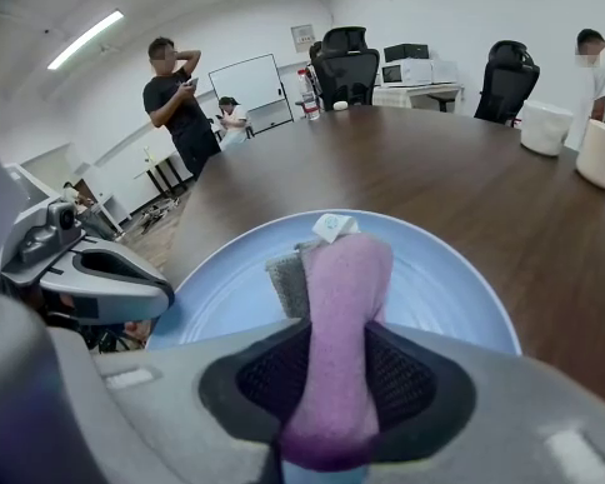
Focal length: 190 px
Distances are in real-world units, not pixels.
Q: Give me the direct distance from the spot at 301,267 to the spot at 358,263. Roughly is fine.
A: 4 cm.
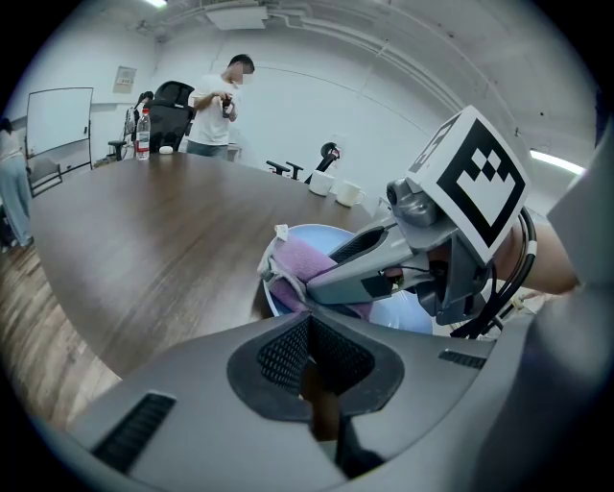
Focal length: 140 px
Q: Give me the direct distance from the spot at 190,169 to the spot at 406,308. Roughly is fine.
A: 73 cm.
